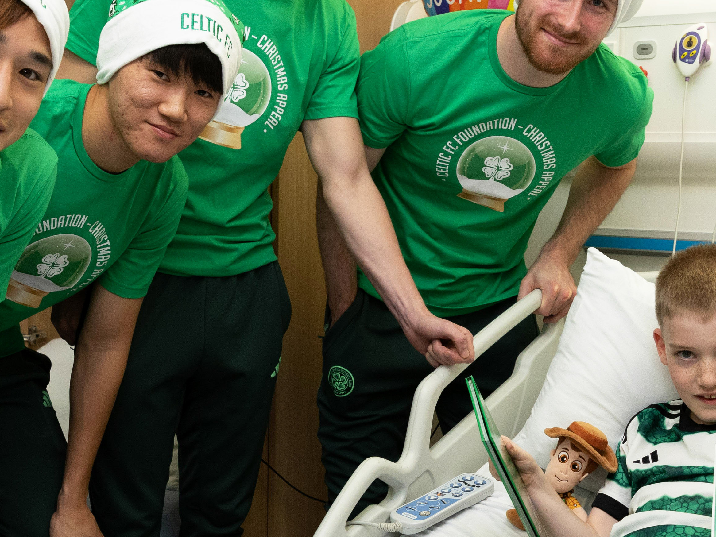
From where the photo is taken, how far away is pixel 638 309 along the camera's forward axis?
2.23m

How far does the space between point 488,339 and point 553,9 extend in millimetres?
621

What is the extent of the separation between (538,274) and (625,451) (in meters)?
0.61

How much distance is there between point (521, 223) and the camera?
2.43 m

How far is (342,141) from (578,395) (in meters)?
0.66

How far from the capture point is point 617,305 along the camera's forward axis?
226 cm

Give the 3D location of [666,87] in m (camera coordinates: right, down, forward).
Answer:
(0.67, -0.40, 2.67)

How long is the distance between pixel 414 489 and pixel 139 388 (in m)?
0.53

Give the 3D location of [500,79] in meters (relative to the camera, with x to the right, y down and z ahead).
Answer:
(0.26, -0.35, 2.24)

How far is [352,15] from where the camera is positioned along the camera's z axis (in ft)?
7.68

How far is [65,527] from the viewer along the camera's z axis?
6.39 feet

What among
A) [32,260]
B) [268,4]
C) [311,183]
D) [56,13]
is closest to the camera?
[56,13]

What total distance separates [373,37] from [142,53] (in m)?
1.31

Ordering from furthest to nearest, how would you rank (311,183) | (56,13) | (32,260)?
(311,183) > (32,260) > (56,13)

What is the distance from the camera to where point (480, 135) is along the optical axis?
7.42ft

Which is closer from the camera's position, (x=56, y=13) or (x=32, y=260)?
(x=56, y=13)

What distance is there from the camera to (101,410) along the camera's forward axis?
6.48 feet

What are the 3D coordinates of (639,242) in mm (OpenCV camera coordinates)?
(634, -57, 2740)

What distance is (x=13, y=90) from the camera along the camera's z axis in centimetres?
144

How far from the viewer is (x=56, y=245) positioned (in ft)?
6.00

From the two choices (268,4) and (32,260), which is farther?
(268,4)

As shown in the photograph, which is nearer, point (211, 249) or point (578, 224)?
point (211, 249)

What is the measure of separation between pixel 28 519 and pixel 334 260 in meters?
0.93
